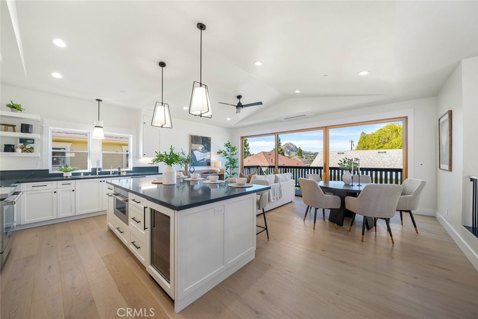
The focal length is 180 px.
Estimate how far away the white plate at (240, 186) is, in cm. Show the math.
Endpoints: (227, 185), (253, 185)
Physical span ≈ 33.8 cm
Span in pixels = 253 - 227 = 26 px
Depth = focal length * physical span / span in pixels = 180 * 33.8 / 26 = 234.0 cm
